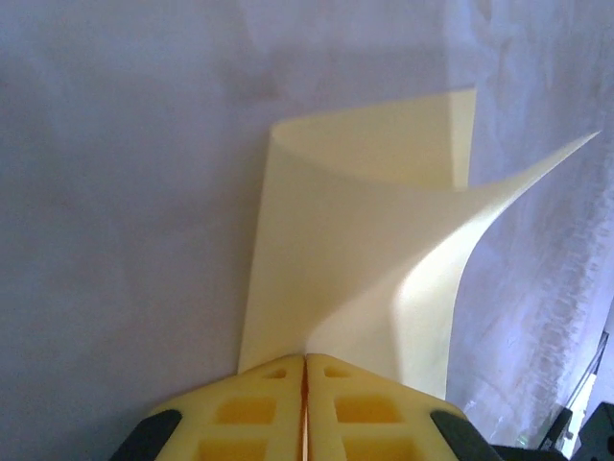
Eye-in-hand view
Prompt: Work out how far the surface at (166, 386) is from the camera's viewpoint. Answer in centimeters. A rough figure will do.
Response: Roughly 7 centimeters.

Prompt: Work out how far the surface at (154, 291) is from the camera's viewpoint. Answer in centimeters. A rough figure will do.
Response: Roughly 6 centimeters.

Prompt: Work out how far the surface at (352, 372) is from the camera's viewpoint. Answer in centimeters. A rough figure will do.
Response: Roughly 8 centimeters.

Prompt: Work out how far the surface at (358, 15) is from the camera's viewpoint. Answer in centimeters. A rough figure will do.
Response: Roughly 8 centimeters.

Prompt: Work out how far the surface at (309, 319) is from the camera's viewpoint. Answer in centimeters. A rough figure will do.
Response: Roughly 9 centimeters.

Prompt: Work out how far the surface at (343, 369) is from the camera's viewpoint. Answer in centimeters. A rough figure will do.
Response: Roughly 8 centimeters.

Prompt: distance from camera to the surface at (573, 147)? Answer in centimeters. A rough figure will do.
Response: Roughly 21 centimeters.

